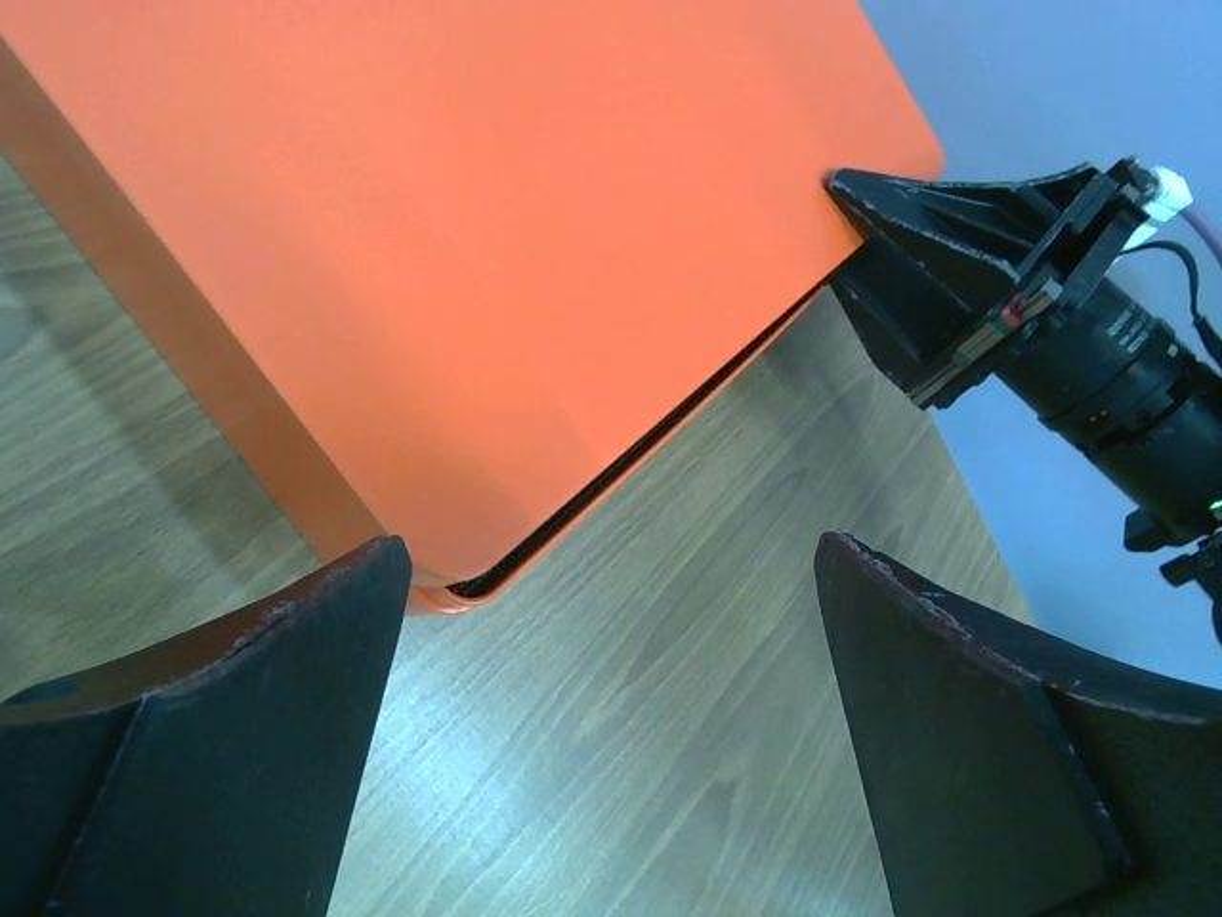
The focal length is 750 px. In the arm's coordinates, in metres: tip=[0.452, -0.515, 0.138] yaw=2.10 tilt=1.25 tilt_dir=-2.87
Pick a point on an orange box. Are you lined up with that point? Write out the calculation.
Orange box: pixel (447, 249)
Going straight down, the gripper lands at: (477, 583)
Offset right in the picture ≈ -0.023 m
Offset up in the picture ≈ 0.080 m
Picture right, in the arm's axes = (cos(yaw), sin(yaw)) = (cos(2.10), sin(2.10)) = (-0.505, 0.863)
Picture up, in the arm's axes = (-sin(yaw), cos(yaw)) = (-0.863, -0.505)
Move = offset right * picture right + offset up * picture up = -0.023 * (-0.505, 0.863) + 0.080 * (-0.863, -0.505) = (-0.057, -0.060) m
Target = tip + move = (0.452, -0.515) + (-0.057, -0.060) = (0.395, -0.575) m
Length of the move = sqrt((-0.057)^2 + (-0.060)^2) = 0.083 m
Lined up (within 0.02 m)? 0.083 >= 0.02, so no
